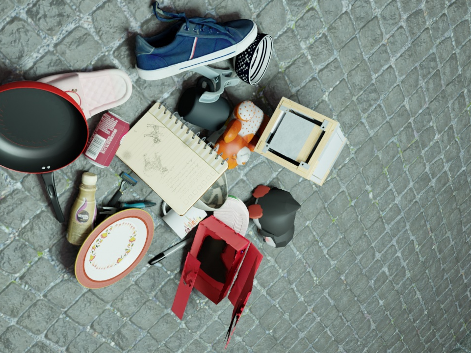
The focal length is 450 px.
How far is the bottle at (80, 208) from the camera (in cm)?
101.9
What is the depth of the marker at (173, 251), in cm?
121.5
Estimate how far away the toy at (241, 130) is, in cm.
108.0
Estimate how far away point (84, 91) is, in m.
0.90
